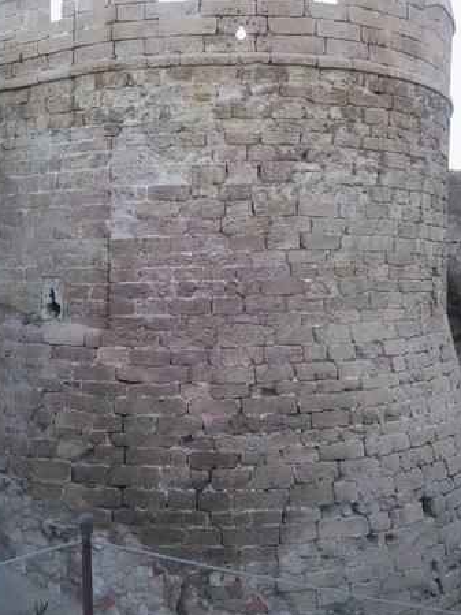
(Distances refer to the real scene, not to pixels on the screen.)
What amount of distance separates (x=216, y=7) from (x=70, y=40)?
46.6 inches

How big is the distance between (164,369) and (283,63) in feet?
7.84

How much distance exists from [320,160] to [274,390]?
1.73 m

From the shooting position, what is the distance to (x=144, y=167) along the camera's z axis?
5.34 m

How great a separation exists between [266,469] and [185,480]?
584 mm

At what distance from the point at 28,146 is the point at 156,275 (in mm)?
1641

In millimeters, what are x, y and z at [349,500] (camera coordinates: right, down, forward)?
(866, 1411, 5375)

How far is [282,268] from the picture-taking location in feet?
17.5

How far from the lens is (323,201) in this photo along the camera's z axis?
17.8 ft

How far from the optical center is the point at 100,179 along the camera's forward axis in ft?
17.8

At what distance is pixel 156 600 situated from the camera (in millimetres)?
5231

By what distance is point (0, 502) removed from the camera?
586 cm

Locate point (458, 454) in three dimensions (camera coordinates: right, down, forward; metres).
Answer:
(1.90, 1.22, 6.16)

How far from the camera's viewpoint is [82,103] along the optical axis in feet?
18.1

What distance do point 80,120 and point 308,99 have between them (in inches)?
68.3

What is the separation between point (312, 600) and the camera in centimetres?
522

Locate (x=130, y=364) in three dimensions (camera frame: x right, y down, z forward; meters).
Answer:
(-0.74, 0.42, 5.35)

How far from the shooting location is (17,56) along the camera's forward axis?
19.6 feet
